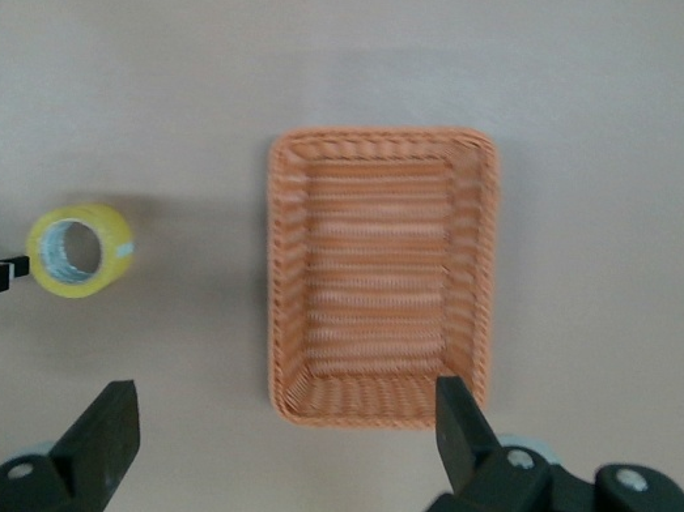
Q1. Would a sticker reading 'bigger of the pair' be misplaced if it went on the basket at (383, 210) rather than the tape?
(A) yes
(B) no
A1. B

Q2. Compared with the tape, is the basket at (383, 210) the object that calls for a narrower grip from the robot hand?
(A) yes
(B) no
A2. B

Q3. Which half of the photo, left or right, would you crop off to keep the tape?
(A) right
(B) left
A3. A

